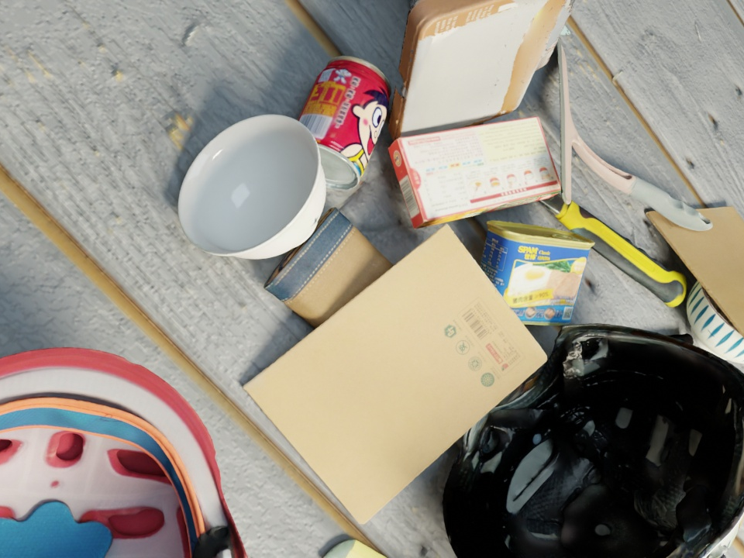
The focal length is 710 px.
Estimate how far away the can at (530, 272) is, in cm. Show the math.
Edge pixels: (481, 266), (585, 266)
Physical size ≈ 9.7 cm
Size in the image = 585 - 481 = 104 px
Depth = focal length · physical size / size in the image = 710 · 9.7 / 104 = 66.2 cm
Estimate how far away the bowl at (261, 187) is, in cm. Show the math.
Edge pixels: (179, 191), (326, 191)
Physical size ≈ 11.3 cm
Size in the image = 326 - 179 = 147 px
Depth = focal length · physical size / size in the image = 710 · 11.3 / 147 = 54.6 cm
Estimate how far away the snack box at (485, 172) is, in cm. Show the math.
Edge pixels: (399, 186), (550, 152)
Physical size ≈ 14.1 cm
Size in the image = √((550 - 399)² + (186 - 152)²) = 155 px
Depth = focal length · physical size / size in the image = 710 · 14.1 / 155 = 64.6 cm
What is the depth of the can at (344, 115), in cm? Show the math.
Edge pixels: (377, 68), (328, 188)
Physical size ≈ 10.8 cm
Size in the image = √((377 - 328)² + (188 - 68)²) = 130 px
Depth = focal length · physical size / size in the image = 710 · 10.8 / 130 = 59.0 cm
